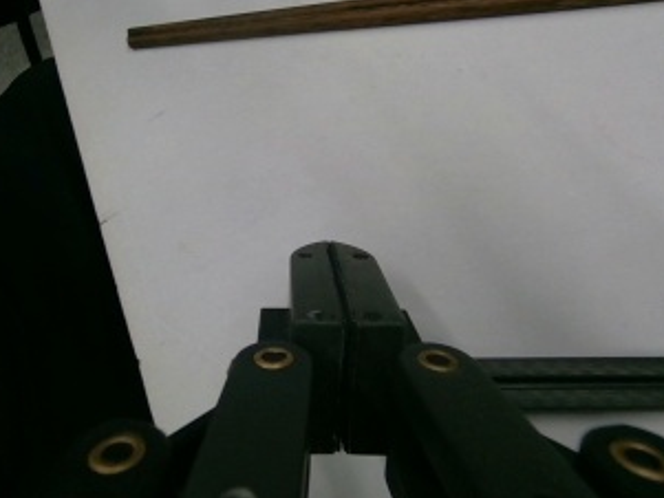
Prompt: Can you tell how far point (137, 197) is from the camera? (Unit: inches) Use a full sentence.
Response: Along the camera's viewing axis, point (137, 197) is 6.0 in out.

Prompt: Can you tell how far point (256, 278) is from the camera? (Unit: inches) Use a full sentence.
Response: Along the camera's viewing axis, point (256, 278) is 5.4 in out.

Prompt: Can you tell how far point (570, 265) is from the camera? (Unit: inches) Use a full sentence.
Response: Along the camera's viewing axis, point (570, 265) is 5.1 in out.

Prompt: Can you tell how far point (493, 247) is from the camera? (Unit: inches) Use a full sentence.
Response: Along the camera's viewing axis, point (493, 247) is 5.3 in out.

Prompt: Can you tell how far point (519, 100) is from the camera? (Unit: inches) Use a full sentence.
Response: Along the camera's viewing axis, point (519, 100) is 6.1 in out.

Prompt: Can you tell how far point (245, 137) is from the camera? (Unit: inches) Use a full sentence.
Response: Along the camera's viewing axis, point (245, 137) is 6.3 in out.

